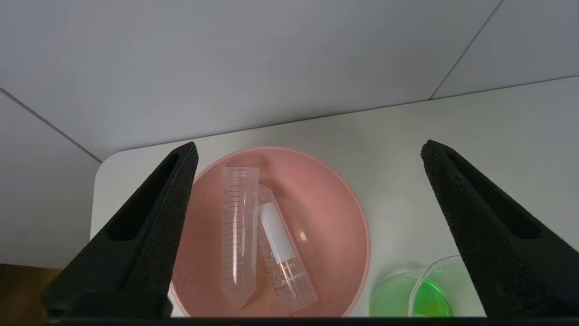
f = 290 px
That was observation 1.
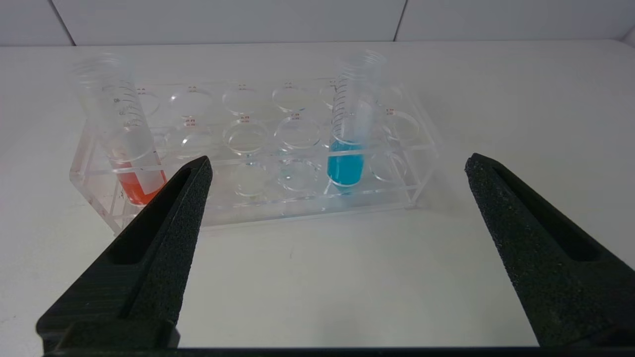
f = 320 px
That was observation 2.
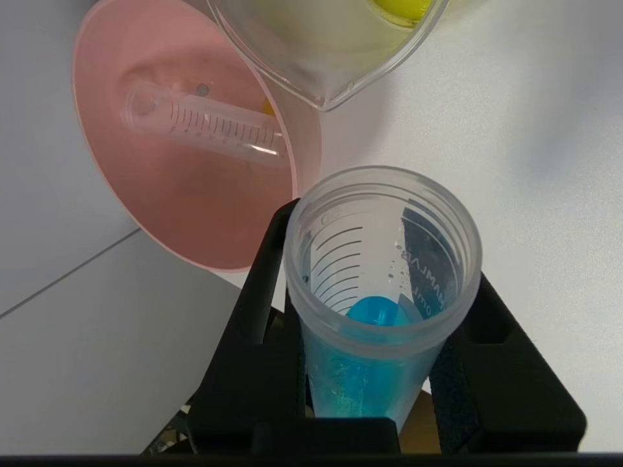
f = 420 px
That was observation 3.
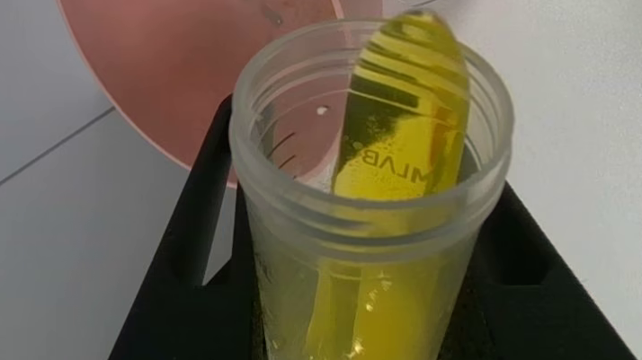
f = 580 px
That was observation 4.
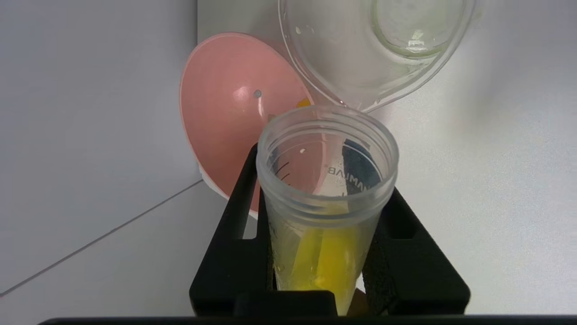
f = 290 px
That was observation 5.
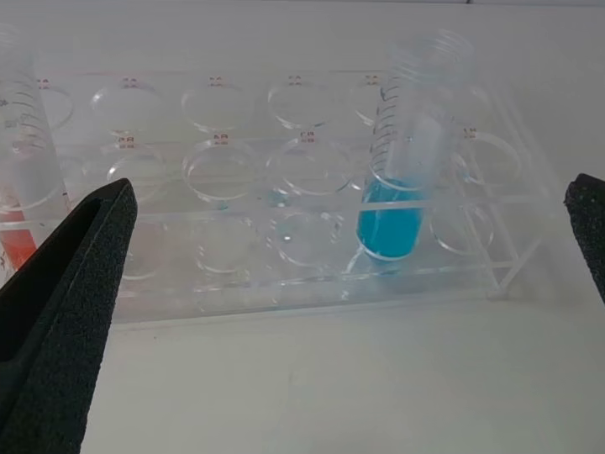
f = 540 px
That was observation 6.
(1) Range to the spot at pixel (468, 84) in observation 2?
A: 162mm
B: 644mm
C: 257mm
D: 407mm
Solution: D: 407mm
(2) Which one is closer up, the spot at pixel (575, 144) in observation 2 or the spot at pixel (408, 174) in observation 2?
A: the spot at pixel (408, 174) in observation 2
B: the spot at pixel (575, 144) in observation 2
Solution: A: the spot at pixel (408, 174) in observation 2
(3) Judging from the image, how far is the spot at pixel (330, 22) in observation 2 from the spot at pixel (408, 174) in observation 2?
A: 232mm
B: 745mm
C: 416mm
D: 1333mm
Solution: A: 232mm
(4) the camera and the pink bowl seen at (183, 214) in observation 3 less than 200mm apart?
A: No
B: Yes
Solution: A: No
